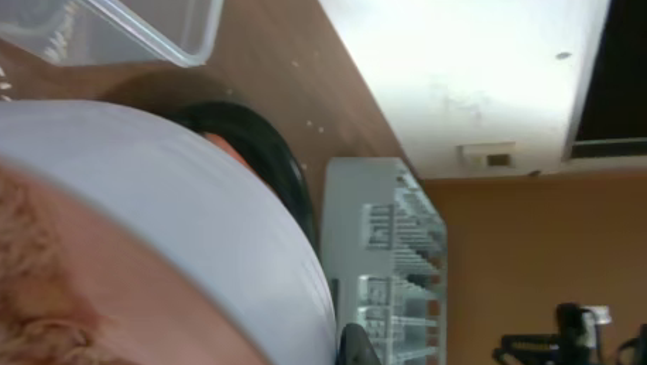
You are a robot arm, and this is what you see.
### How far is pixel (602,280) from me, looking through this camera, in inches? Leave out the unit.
42.7

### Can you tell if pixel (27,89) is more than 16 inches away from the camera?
No.

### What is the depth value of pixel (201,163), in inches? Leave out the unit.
3.4

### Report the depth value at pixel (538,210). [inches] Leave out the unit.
46.8

